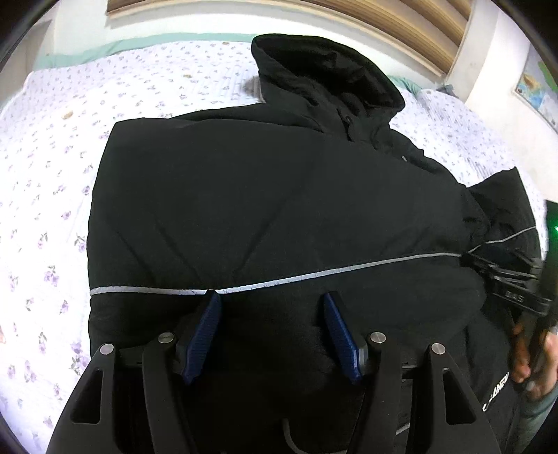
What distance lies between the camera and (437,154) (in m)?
0.316

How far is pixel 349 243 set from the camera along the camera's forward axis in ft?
0.418

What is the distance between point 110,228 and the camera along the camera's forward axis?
0.312ft

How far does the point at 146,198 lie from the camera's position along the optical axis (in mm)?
109

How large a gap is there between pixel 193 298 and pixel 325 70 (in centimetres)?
37.7

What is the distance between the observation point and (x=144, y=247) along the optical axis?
0.323ft

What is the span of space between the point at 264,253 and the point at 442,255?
5.77 inches

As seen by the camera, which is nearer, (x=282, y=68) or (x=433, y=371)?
(x=433, y=371)

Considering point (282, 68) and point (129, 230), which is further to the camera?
point (282, 68)

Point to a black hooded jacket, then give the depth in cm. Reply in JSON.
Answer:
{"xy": [272, 196], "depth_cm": 12.9}

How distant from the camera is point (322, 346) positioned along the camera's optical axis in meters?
0.091

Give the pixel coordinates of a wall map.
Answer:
[537,87]

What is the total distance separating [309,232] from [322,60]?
0.317m

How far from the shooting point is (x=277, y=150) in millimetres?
145

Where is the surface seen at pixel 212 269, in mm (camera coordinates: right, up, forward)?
(-31, -17, 105)

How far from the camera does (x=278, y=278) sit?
0.358ft

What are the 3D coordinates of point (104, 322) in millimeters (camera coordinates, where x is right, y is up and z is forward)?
(-84, -43, 77)

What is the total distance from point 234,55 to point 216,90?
0.246 m

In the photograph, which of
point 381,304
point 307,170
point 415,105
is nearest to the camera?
point 381,304

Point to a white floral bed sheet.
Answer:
(52,157)
